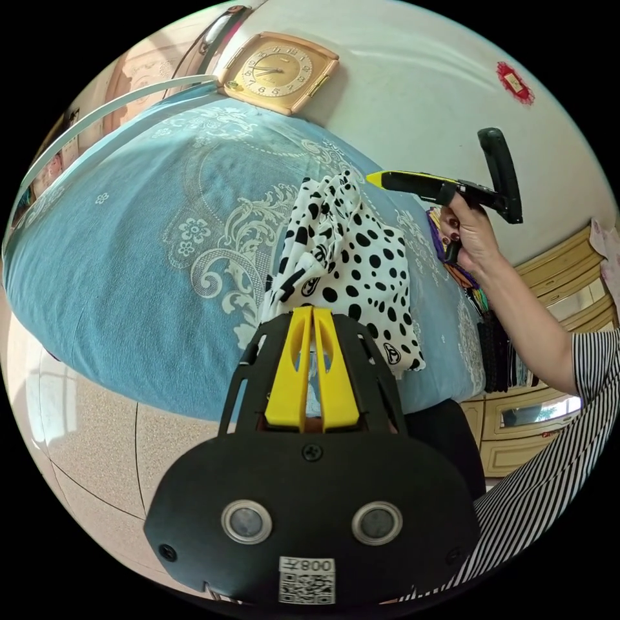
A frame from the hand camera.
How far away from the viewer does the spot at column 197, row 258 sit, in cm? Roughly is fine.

Roughly 18 centimetres

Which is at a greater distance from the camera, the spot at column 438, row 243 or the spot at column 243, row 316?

The spot at column 438, row 243

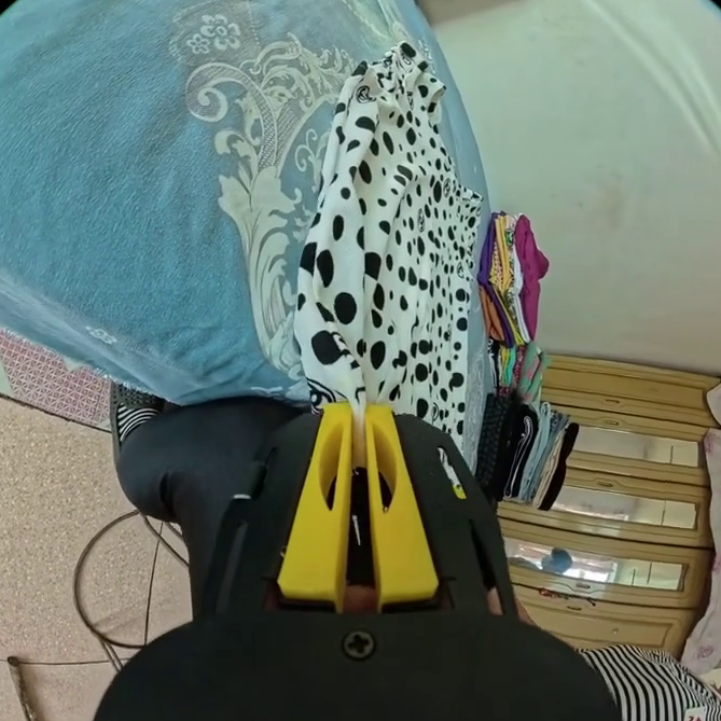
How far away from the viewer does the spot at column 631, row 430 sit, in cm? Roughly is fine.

Roughly 142 centimetres

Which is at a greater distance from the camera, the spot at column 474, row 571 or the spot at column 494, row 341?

The spot at column 494, row 341

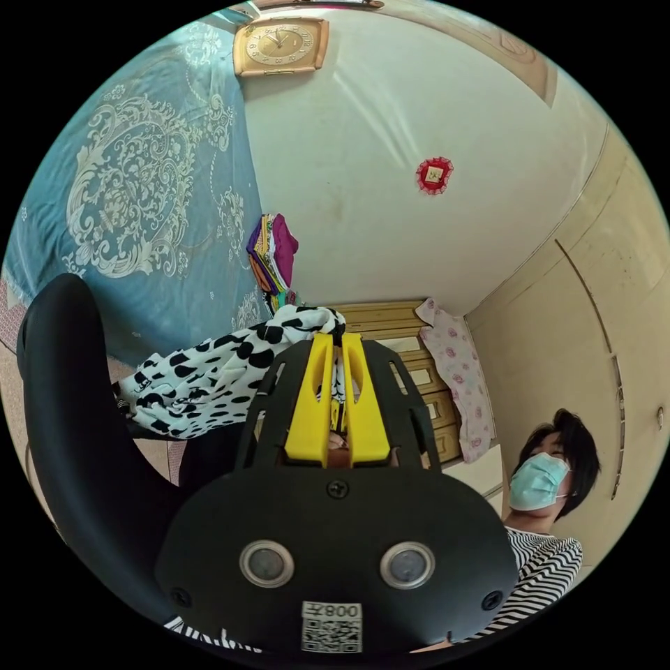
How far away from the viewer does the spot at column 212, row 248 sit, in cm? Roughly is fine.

Roughly 51 centimetres

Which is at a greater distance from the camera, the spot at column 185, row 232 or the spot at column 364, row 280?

The spot at column 364, row 280

